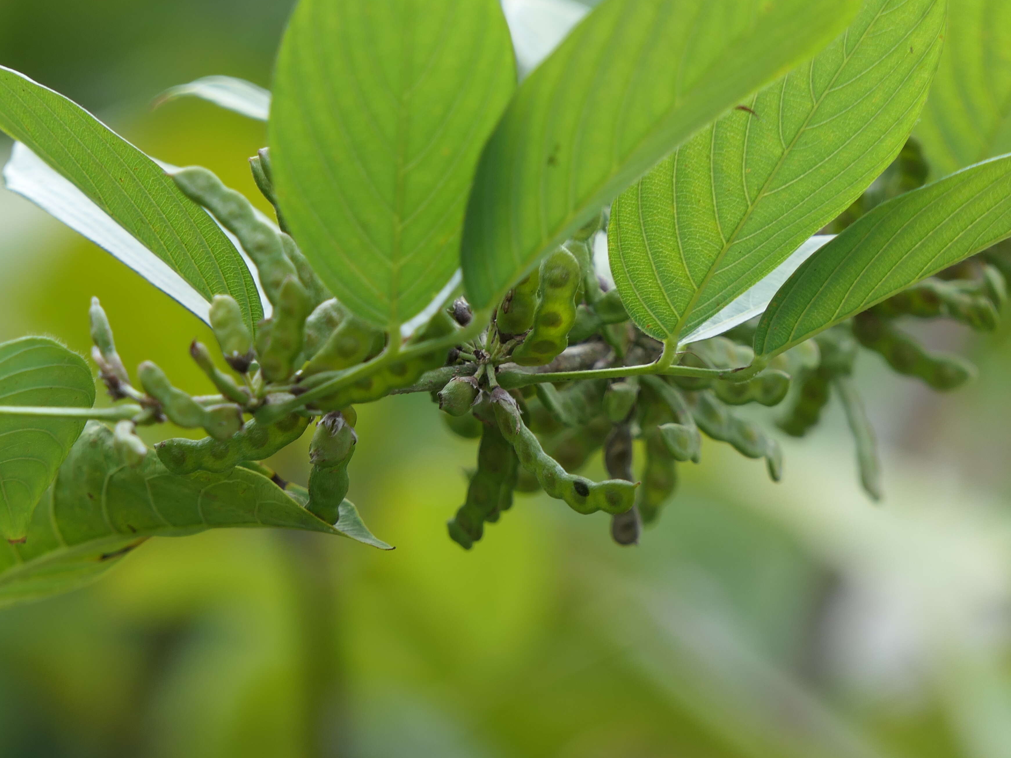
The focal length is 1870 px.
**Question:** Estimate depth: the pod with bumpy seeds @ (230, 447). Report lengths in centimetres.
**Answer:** about 30.0 centimetres

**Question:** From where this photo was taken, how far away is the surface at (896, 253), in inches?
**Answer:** about 12.0 inches

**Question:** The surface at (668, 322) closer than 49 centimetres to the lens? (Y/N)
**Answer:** Y

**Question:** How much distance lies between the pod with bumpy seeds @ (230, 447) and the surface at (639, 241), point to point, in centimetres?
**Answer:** about 7.6 centimetres

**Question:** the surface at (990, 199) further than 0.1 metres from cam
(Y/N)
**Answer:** Y

